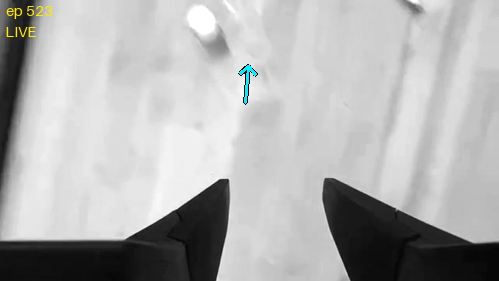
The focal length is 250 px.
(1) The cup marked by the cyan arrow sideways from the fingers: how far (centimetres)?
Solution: Left: 1.5 centimeters.
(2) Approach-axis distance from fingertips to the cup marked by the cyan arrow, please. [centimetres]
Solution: 24.2 centimeters.
